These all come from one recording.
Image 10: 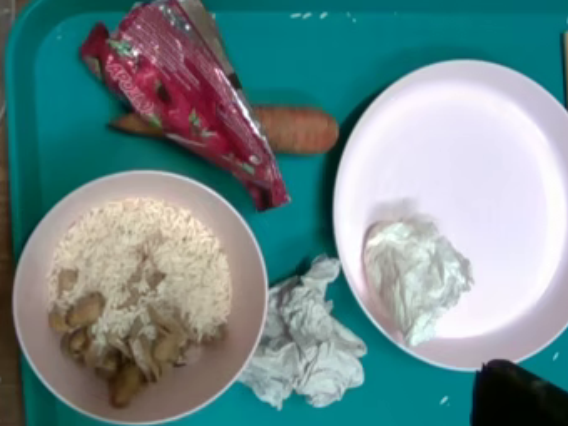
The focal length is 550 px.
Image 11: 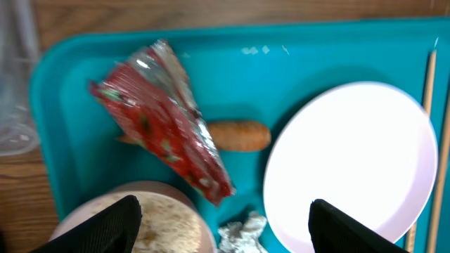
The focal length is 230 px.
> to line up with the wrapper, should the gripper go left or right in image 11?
Left.
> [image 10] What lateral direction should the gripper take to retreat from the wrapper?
Right.
